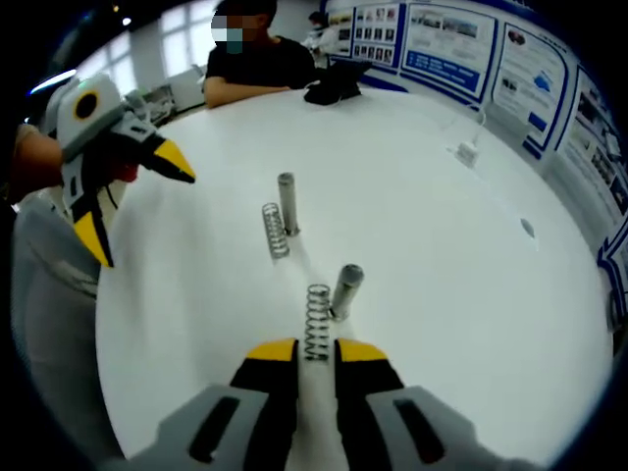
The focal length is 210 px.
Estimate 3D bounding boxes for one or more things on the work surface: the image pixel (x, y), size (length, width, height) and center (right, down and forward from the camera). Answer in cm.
metal cylinder pin: [350, 277]; [1.1, 1.1, 5.9]; [1.6, 3.7, 11.4] cm
metal cylinder pin: [286, 181]; [1.2, 1.0, 5.8]; [-1.9, -2.1, 16.0] cm

